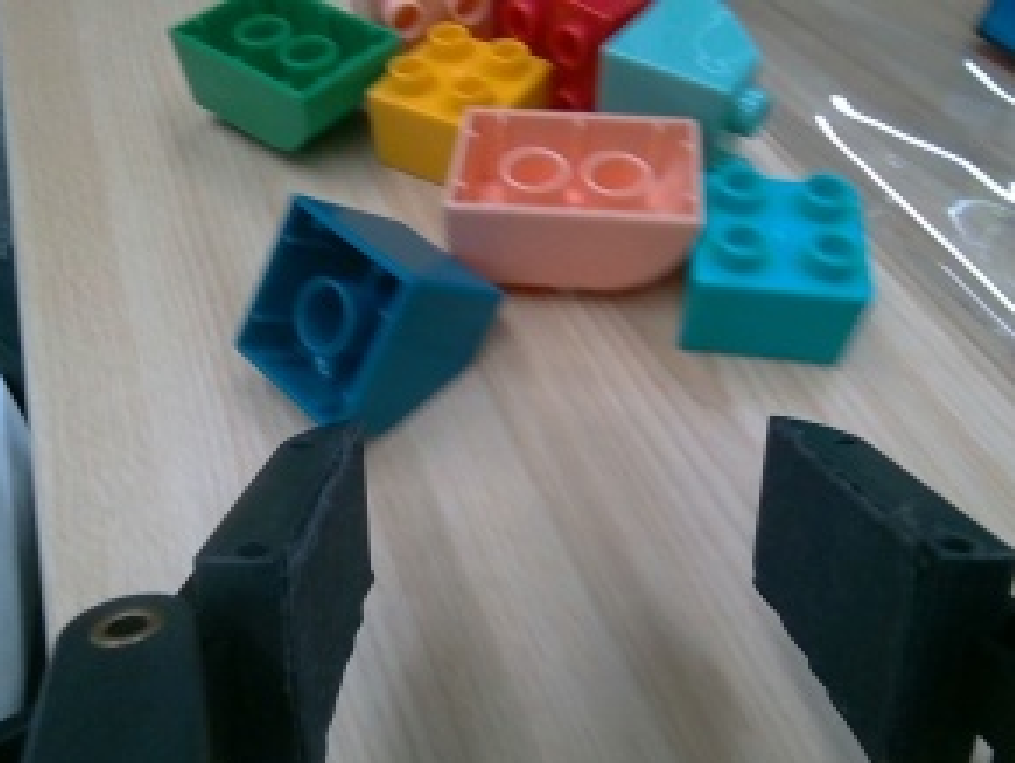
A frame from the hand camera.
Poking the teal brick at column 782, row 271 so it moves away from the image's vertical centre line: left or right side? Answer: left
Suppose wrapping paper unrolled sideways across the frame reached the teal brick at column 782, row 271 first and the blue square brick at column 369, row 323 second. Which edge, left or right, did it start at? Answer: right
